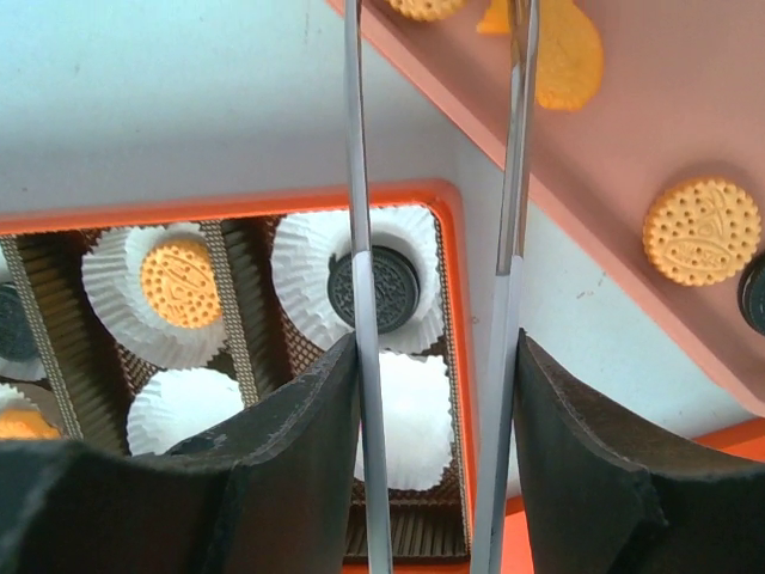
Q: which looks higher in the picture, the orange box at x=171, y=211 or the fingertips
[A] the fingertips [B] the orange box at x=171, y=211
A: B
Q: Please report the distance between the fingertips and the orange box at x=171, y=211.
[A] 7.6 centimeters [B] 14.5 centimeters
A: B
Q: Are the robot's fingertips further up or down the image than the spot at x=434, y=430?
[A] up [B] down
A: A
